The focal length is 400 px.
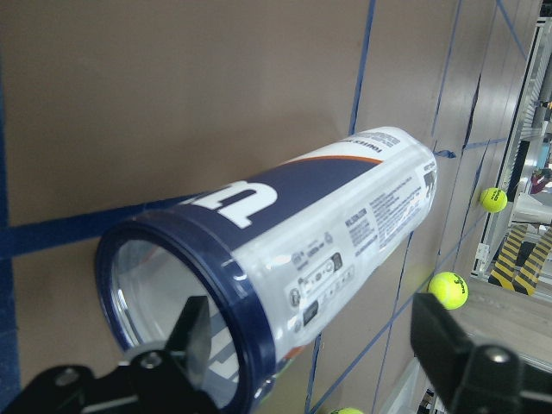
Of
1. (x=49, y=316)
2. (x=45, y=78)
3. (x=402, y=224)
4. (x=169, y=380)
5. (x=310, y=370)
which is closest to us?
(x=169, y=380)

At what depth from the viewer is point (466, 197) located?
854 mm

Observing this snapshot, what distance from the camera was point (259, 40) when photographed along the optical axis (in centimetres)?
19.5

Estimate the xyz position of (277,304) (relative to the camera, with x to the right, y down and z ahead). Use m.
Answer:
(-0.002, 0.031, 0.124)

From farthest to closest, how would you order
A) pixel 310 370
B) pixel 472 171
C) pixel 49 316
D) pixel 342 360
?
pixel 472 171, pixel 342 360, pixel 310 370, pixel 49 316

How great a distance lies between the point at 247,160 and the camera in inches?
8.32

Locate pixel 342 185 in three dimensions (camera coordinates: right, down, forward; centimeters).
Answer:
(2.6, -0.9, 17.8)

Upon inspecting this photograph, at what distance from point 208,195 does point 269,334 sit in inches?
2.26

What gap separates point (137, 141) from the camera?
153 mm

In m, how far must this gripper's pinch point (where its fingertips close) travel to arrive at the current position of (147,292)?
0.07

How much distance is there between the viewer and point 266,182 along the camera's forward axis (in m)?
0.16

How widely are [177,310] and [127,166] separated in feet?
0.20

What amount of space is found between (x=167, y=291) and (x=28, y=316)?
0.161 feet

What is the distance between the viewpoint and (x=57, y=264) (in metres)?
0.14

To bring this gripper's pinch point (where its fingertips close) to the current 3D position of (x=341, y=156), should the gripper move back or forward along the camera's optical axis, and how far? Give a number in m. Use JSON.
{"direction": "forward", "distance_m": 0.044}

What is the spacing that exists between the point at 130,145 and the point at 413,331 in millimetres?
125

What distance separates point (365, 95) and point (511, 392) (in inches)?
10.14

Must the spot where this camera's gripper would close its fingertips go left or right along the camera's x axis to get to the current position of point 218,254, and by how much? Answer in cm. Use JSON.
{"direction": "left", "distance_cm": 3.0}

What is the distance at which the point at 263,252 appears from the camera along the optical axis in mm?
128

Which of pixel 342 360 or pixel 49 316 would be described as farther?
pixel 342 360

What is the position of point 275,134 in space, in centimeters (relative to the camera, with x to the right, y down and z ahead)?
(-0.4, -3.9, 22.6)

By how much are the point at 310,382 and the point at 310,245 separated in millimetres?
270

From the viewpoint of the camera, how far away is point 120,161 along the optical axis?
0.15 metres

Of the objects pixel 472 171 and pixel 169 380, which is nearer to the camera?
pixel 169 380

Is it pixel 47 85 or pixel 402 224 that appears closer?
pixel 47 85

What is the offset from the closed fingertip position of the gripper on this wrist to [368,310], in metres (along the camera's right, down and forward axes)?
(0.088, 0.084, 0.309)

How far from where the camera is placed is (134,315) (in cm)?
15.9
